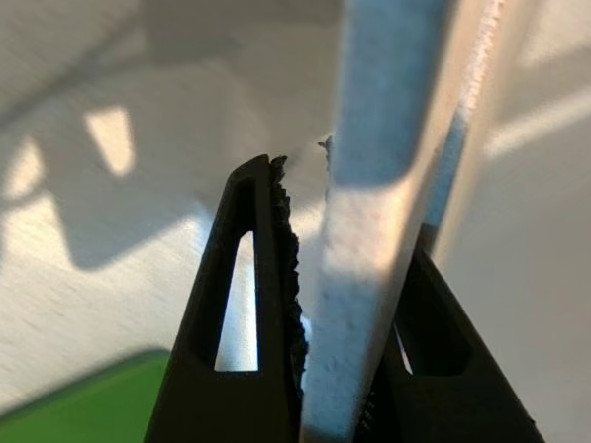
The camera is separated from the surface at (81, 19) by 25.5 cm.
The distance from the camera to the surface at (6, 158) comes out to 27.3 cm.
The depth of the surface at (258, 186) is 12.3 cm.
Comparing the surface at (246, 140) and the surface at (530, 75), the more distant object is the surface at (530, 75).
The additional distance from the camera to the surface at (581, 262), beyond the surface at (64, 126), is 6.1 cm.
